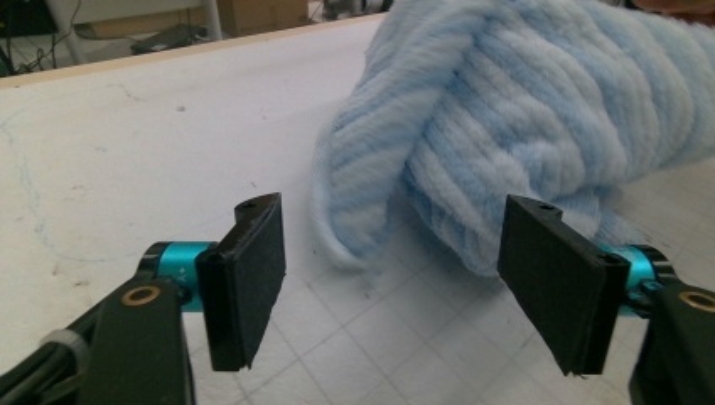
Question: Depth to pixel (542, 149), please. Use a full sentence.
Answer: In camera coordinates, pixel (542, 149) has a depth of 14.0 cm.

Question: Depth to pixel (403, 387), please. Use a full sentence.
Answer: In camera coordinates, pixel (403, 387) has a depth of 12.2 cm.

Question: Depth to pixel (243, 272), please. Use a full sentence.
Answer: In camera coordinates, pixel (243, 272) has a depth of 7.1 cm.

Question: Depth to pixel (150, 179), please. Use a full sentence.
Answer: In camera coordinates, pixel (150, 179) has a depth of 19.3 cm.

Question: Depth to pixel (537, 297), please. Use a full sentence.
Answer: In camera coordinates, pixel (537, 297) has a depth of 8.4 cm.

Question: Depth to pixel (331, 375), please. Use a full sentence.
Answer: In camera coordinates, pixel (331, 375) has a depth of 12.3 cm.

